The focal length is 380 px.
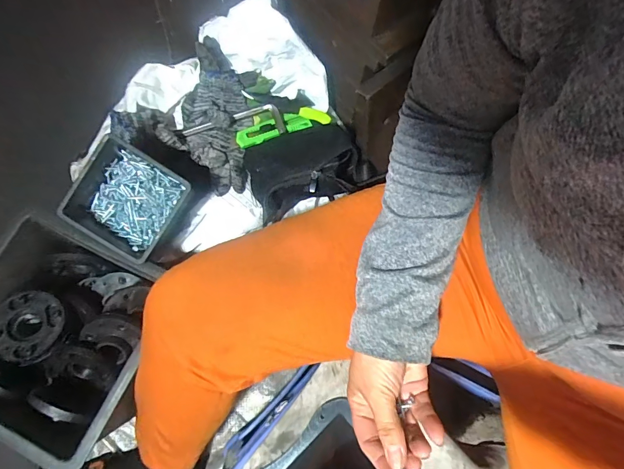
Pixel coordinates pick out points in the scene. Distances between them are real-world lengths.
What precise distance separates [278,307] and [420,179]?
17.6cm

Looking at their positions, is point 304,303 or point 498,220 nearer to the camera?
point 498,220

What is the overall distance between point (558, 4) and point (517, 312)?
243 mm

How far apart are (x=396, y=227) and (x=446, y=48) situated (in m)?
0.145

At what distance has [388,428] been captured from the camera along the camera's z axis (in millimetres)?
316

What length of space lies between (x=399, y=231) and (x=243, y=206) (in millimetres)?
329

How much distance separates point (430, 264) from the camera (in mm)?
342

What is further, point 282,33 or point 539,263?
point 282,33

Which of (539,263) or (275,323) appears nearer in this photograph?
(539,263)

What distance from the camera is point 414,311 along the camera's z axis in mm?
334

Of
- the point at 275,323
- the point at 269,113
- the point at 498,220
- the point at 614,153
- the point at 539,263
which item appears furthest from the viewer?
the point at 269,113

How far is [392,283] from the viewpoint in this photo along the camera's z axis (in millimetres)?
335

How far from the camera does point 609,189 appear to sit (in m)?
0.173

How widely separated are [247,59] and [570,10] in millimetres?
507

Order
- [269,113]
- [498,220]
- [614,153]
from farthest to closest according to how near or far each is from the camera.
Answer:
[269,113] → [498,220] → [614,153]

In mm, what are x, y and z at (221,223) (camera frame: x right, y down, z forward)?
(-143, -18, 604)

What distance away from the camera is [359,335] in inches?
13.41

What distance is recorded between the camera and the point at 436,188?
33.8 centimetres

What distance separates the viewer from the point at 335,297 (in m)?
0.369

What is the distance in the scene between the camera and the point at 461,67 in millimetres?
260

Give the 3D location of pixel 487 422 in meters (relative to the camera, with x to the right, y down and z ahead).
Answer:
(0.315, 0.337, 0.692)

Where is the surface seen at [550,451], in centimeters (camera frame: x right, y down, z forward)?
(23.9, 21.7, 38.5)

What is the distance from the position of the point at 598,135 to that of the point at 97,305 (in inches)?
25.30
